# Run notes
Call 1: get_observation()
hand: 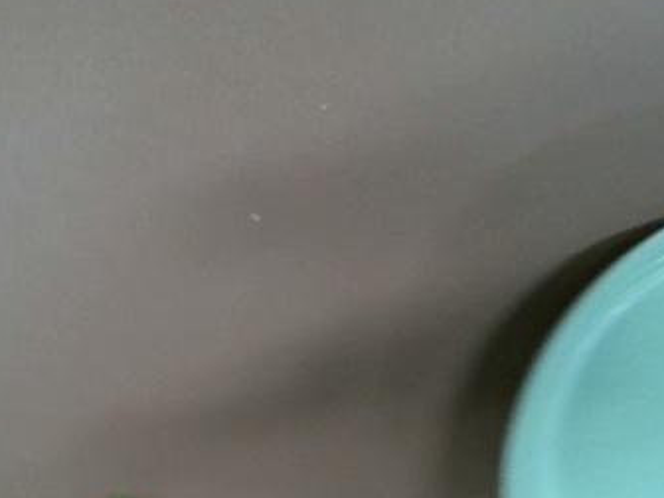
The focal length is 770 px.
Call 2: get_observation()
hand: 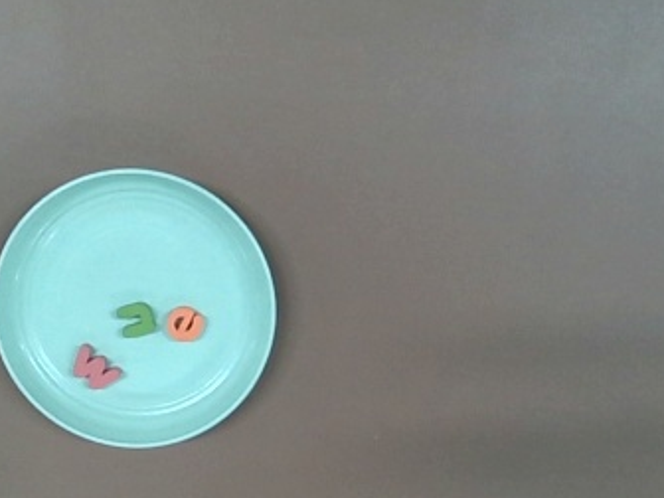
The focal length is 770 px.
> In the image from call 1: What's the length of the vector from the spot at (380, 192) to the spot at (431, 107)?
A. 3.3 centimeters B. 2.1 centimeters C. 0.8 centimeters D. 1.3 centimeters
A
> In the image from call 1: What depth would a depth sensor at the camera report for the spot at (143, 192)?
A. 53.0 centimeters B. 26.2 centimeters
B
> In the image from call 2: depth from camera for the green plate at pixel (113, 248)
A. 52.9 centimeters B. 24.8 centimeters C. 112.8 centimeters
A
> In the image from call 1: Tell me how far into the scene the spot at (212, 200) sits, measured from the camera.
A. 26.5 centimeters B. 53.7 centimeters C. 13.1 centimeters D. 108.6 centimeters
A
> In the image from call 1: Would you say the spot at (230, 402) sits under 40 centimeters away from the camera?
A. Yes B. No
A
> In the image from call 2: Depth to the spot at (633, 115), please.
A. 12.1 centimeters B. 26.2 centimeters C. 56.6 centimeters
C
